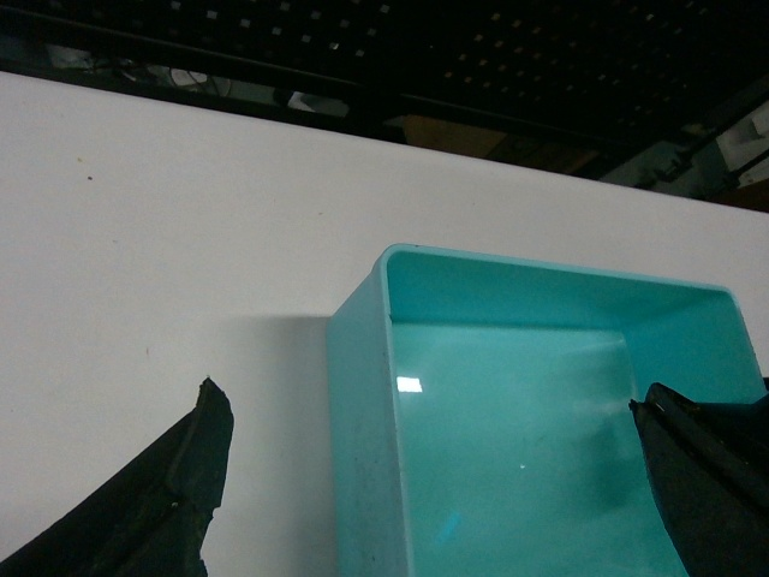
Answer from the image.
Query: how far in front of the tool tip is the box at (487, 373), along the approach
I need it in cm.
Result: About 20.9 cm, forward only.
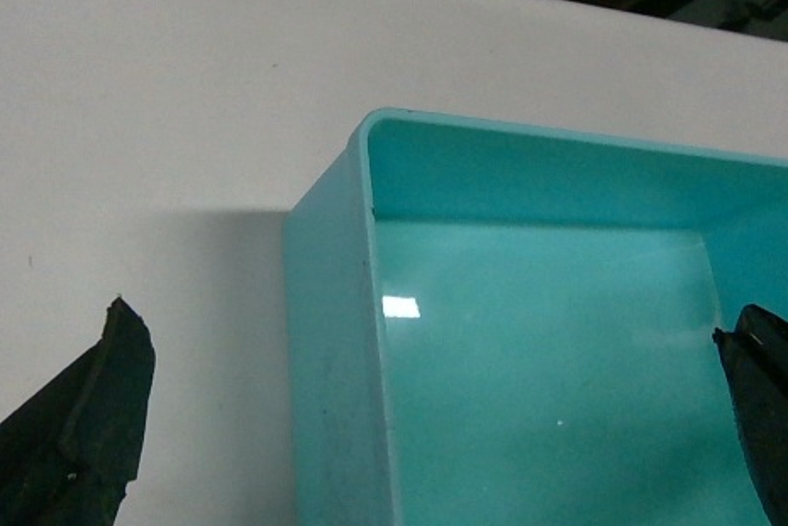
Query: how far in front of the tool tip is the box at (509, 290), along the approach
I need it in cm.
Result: About 20.8 cm, forward only.
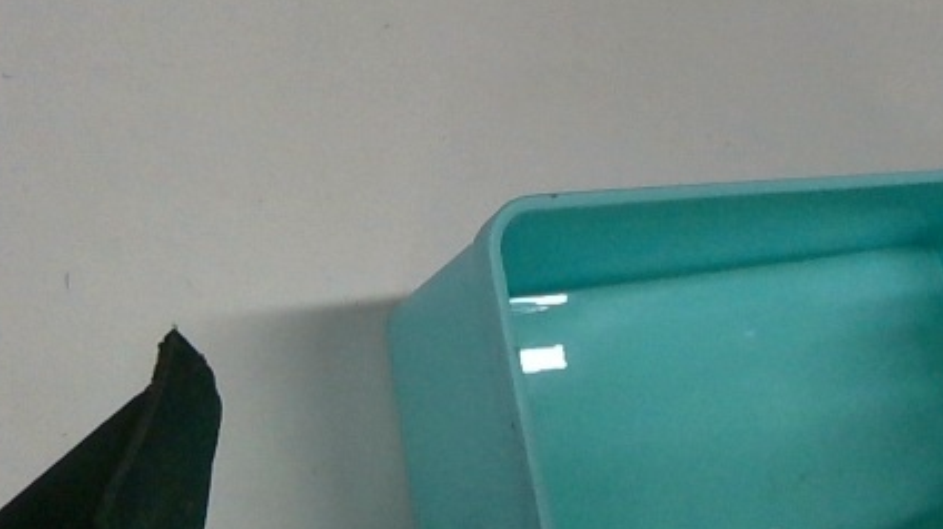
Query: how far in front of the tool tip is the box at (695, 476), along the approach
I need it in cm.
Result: About 16.2 cm, forward only.
